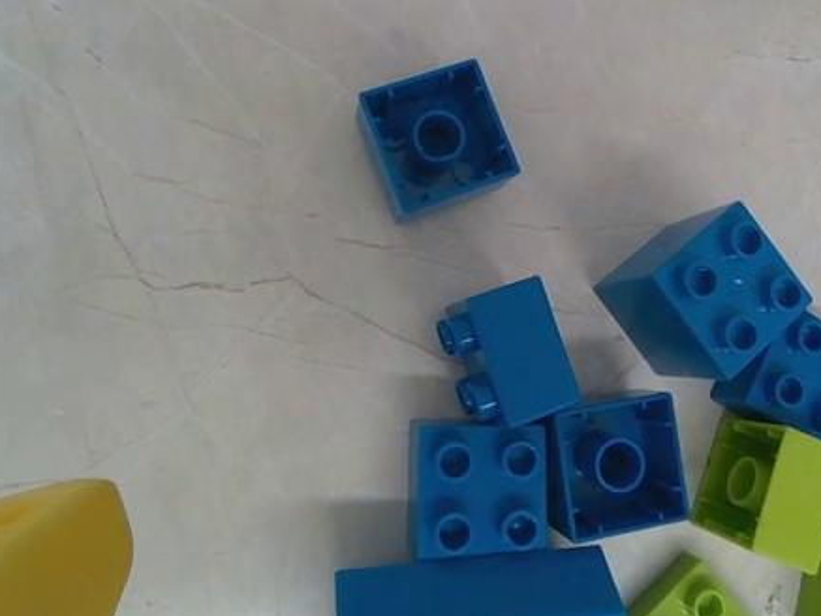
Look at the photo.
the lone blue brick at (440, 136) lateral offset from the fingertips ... 1.3cm to the left
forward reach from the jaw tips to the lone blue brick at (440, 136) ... 11.2cm
